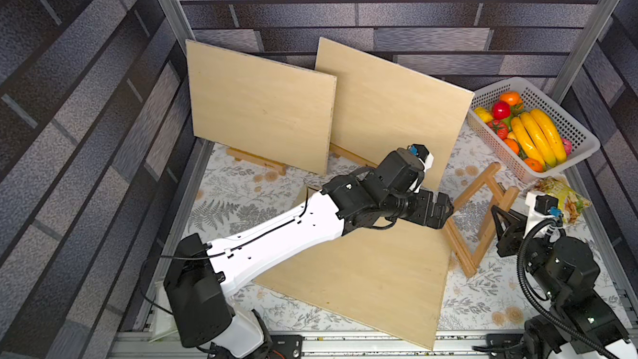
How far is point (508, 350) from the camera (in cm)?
75.8
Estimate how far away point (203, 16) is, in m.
0.999
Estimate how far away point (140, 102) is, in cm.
85.2
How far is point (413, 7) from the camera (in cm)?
99.8
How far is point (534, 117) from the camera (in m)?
1.054
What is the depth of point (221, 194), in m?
1.013
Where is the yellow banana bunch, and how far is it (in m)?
(536, 132), 1.035 m
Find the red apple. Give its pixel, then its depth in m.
(501, 109), 1.071 m
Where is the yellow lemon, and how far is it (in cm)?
(481, 110), 112.5 cm
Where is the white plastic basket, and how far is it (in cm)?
(527, 129), 105.3 cm
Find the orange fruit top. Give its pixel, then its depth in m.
(513, 98), 1.130 m
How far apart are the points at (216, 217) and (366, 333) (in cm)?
50.7
